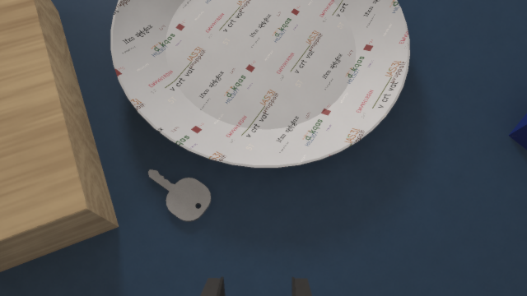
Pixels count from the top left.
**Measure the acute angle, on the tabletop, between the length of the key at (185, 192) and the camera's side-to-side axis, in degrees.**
35°

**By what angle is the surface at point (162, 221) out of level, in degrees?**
0°

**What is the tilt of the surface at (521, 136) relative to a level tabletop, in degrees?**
90°

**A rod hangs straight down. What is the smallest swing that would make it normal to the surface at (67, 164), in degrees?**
0°

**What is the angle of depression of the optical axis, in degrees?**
68°

